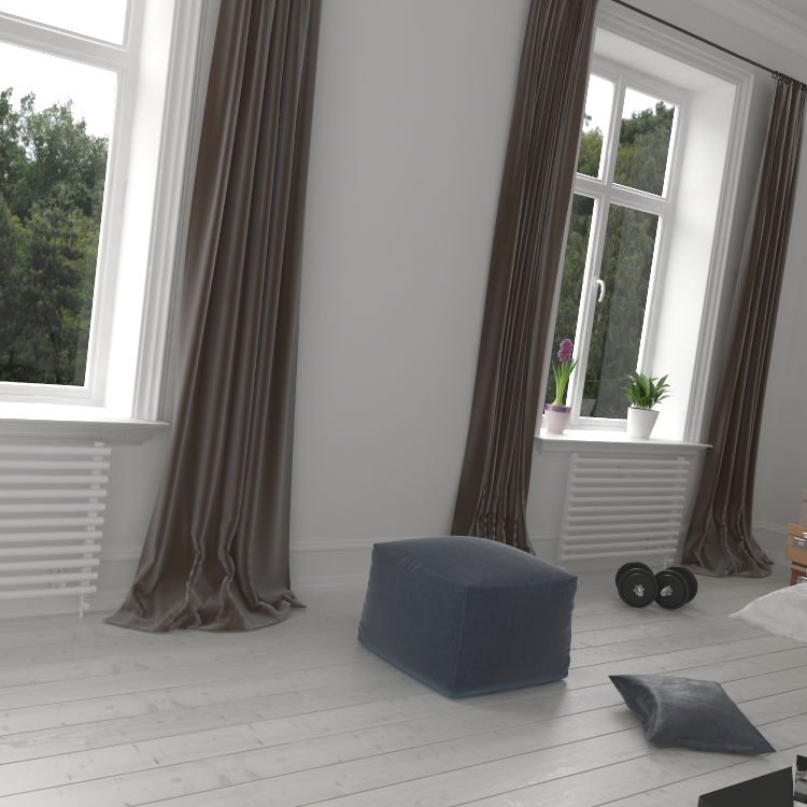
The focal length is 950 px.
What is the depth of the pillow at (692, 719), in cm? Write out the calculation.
Edge pixels: (610, 677), (774, 750)
Actual size: about 55.3 cm
Size in pixels = sqrt((774 - 610)^2 + (750 - 677)^2) = 180 px
Depth = focal length * actual size / size in pixels = 950 * 55.3 / 180 = 291.9 cm
